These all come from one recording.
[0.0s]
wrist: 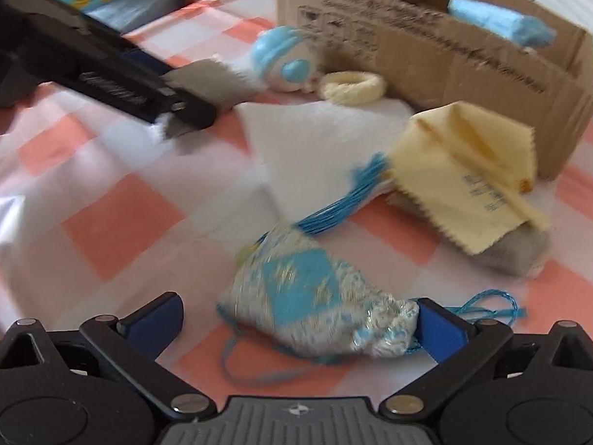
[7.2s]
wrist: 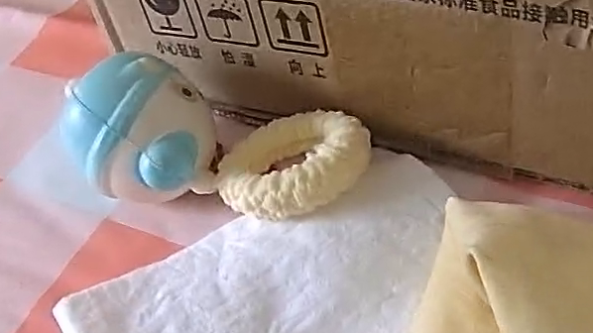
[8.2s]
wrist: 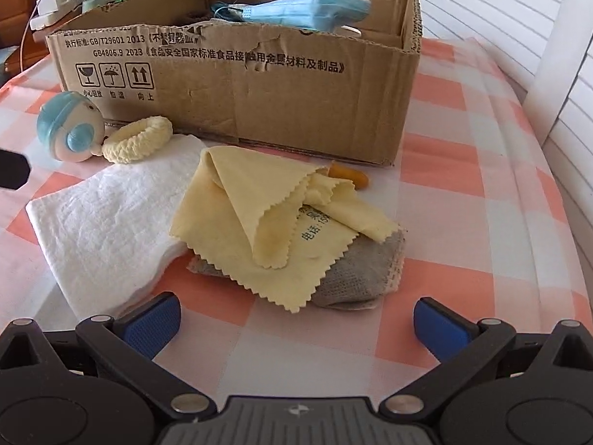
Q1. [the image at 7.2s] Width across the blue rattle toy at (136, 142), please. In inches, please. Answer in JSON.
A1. {"value_in": 1.9}

